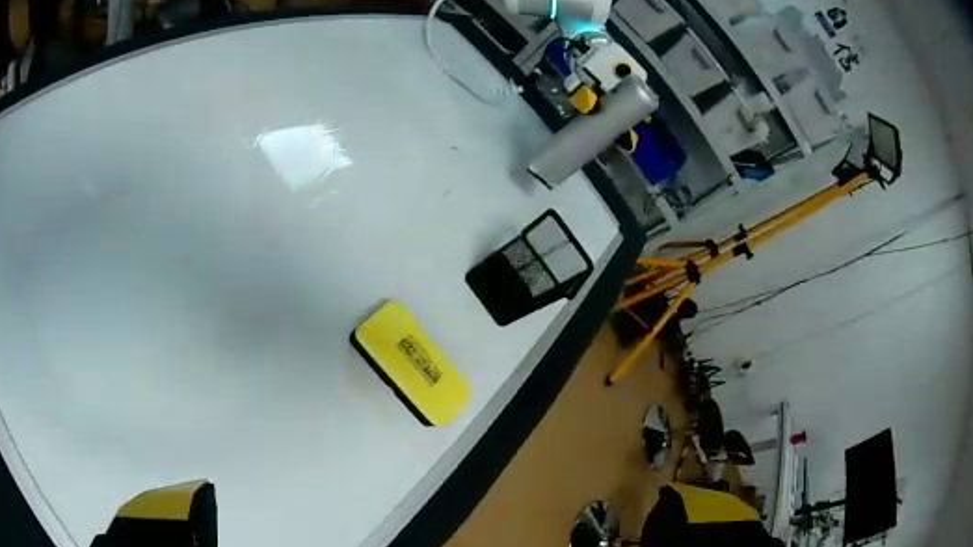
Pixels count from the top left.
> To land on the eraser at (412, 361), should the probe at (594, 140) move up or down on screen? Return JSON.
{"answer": "down"}
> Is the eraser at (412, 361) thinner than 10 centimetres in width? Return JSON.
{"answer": true}
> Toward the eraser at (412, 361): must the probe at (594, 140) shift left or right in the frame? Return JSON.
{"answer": "left"}
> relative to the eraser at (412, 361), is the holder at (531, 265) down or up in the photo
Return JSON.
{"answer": "up"}
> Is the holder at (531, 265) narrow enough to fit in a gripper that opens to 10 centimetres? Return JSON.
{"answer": true}
